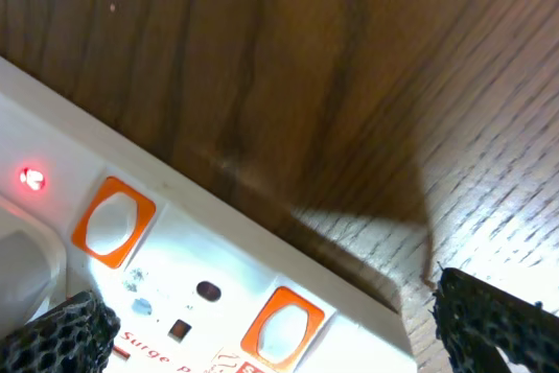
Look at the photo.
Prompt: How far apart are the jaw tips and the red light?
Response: 6.8 cm

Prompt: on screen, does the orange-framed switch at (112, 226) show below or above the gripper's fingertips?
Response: above

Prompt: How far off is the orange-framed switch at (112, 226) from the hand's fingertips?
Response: 4.4 cm

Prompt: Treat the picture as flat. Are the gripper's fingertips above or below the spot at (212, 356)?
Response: above

